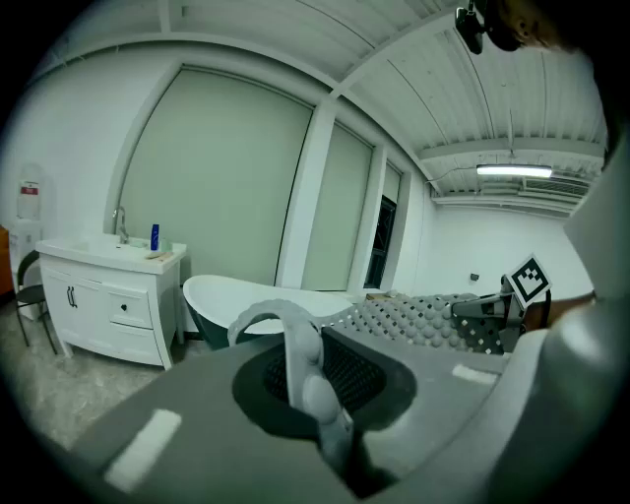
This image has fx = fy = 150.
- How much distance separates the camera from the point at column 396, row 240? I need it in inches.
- 82.6 inches.
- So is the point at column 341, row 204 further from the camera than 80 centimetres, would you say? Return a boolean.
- True
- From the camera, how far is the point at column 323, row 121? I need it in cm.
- 118.4 centimetres.
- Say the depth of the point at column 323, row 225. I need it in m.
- 1.523 metres.
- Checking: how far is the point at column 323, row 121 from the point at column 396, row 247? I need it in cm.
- 189.9 centimetres.
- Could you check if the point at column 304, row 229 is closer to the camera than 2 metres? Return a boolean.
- True
